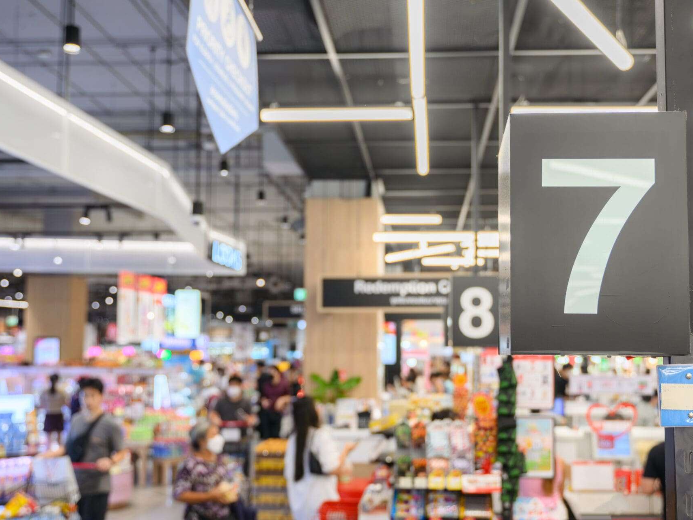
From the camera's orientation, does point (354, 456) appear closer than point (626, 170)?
No

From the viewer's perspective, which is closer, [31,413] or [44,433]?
[31,413]

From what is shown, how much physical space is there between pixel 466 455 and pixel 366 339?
23.5 feet

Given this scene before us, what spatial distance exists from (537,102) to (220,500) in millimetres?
5080

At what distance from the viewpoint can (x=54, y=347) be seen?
22960 millimetres

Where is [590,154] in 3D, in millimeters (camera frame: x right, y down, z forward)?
(704, -305, 2251)

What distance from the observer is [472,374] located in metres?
15.0

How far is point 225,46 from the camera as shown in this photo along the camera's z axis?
315 centimetres

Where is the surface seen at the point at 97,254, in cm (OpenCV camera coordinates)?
(-603, -12, 1868)

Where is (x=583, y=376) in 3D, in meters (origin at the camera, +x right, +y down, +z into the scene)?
(4.38, 2.16, 14.42)

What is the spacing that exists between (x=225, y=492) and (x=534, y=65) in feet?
14.5

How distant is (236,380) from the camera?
10.6 meters

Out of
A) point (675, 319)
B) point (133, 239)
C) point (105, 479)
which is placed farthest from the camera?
point (133, 239)

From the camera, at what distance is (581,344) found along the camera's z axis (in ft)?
7.16

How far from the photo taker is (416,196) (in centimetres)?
1416

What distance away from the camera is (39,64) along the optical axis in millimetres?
10297

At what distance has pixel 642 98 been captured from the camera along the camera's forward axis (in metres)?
7.91

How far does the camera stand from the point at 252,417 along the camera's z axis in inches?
424

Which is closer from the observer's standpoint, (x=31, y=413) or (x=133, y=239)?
(x=31, y=413)

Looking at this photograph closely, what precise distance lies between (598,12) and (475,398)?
2.90 m

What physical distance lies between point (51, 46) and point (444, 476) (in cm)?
739

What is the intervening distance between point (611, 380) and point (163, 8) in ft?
33.7

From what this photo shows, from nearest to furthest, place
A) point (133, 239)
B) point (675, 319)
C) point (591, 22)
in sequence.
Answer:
point (675, 319), point (591, 22), point (133, 239)
